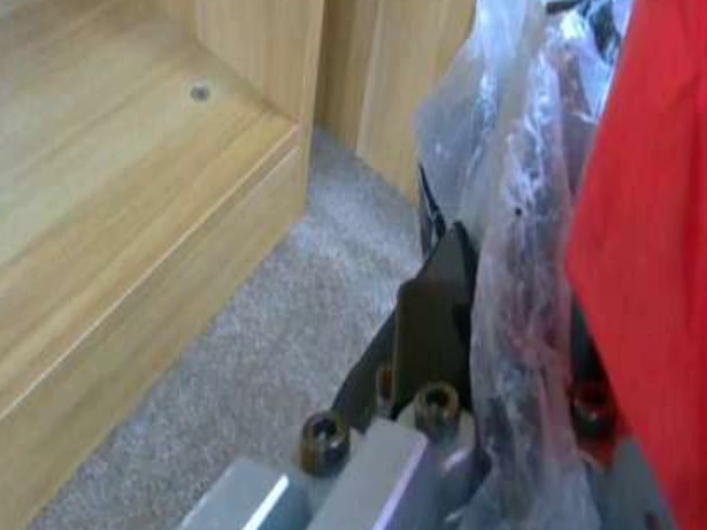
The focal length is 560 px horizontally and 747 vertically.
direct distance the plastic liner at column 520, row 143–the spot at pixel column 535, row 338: 3.3 cm
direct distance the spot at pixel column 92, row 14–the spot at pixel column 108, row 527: 29.0 cm
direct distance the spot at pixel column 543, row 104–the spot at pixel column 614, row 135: 3.6 cm
